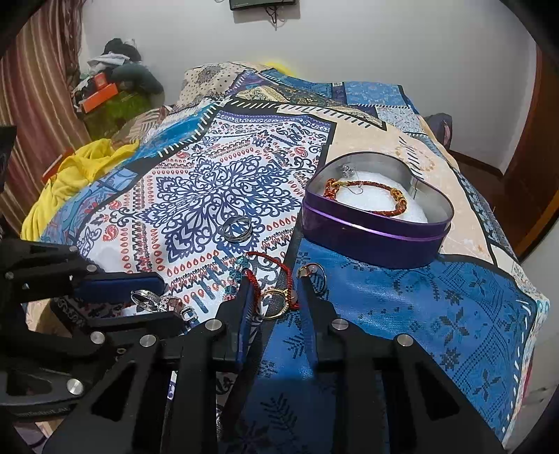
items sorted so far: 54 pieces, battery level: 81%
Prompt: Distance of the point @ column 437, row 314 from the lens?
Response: 8.4cm.

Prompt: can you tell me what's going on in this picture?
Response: a black gripper is reaching over a patterned blue and white cloth with jewelry scattered on it, next to a purple bowl holding a beaded bracelet.

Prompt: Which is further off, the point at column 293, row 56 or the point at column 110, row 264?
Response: The point at column 293, row 56.

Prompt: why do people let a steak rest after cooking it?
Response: resting helps the meat hold onto its juices when you cut it.

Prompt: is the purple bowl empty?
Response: no, there's a beaded bracelet and some other jewelry in it.

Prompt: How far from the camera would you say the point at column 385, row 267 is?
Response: 11.6cm.

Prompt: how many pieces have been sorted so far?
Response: 54 pieces

